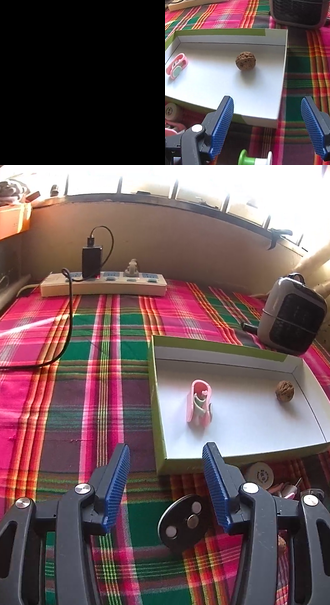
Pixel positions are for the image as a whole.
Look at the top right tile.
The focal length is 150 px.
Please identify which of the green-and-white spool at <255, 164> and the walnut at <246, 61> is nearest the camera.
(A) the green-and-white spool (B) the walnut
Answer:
A
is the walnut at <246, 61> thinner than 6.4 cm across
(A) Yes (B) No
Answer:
A
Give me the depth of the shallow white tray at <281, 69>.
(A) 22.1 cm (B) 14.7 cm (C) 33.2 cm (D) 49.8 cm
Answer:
A
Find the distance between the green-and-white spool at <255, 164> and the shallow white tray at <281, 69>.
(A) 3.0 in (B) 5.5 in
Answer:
B
